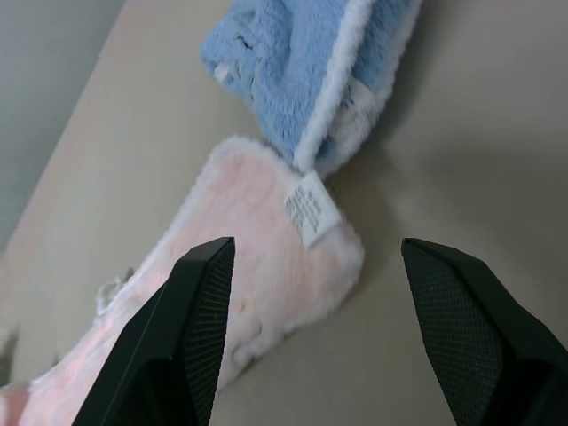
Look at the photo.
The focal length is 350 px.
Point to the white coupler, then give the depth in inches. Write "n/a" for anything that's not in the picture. n/a
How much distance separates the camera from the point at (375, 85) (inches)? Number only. 5.1
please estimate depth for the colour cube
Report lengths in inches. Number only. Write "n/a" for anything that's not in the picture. n/a
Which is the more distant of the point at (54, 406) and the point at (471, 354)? point at (54, 406)
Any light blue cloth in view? yes
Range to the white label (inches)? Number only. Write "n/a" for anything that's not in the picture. 5.2
